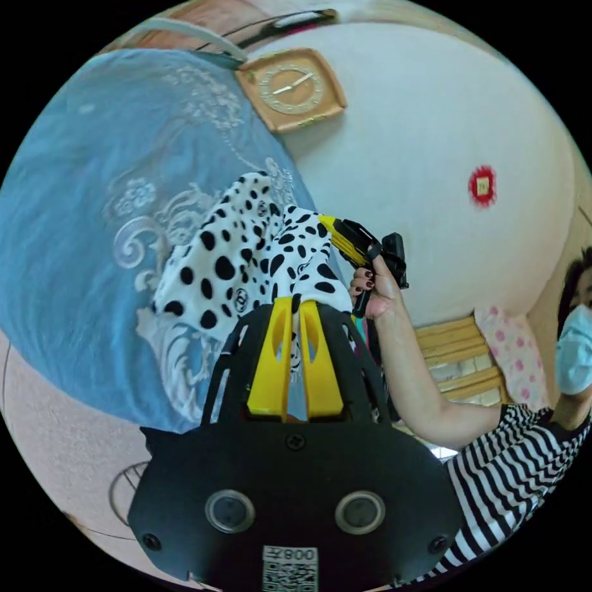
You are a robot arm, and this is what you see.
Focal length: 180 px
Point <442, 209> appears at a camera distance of 84.9 centimetres.
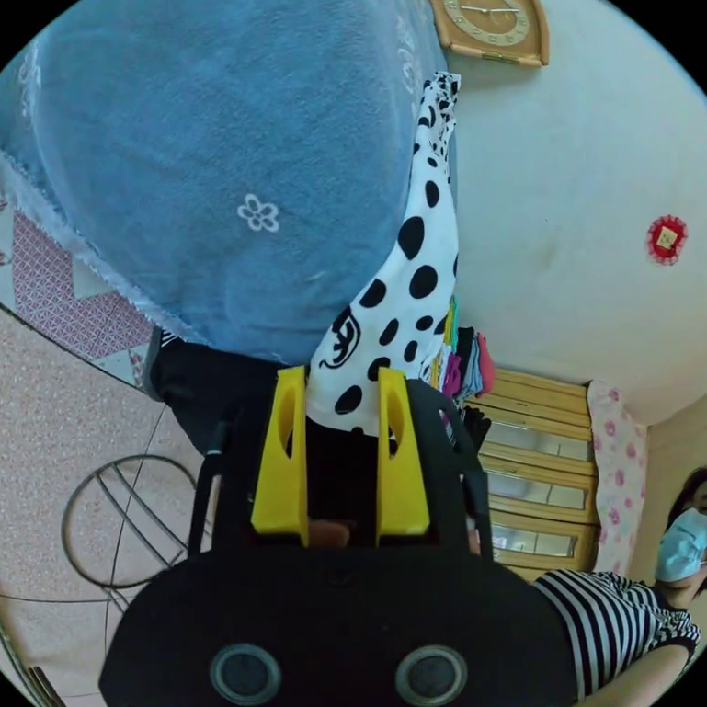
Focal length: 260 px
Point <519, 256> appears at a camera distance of 116.9 centimetres.
